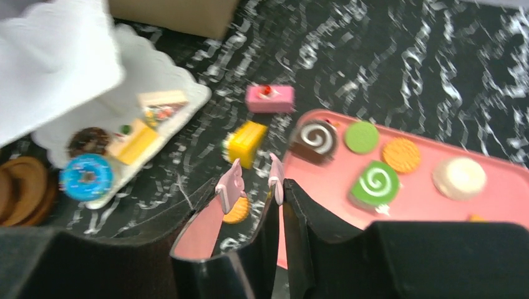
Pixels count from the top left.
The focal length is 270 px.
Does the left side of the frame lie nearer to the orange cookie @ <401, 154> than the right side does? No
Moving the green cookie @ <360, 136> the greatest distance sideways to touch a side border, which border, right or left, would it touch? Left
